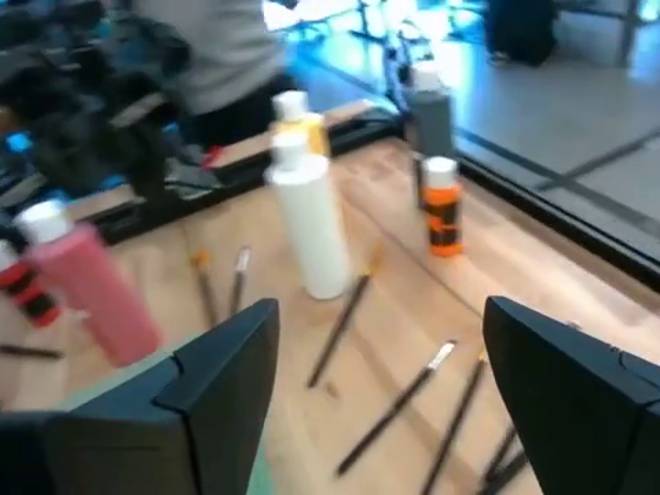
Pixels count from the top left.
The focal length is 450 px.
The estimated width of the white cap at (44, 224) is 3.2 cm.
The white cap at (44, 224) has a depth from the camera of 34.0 cm.
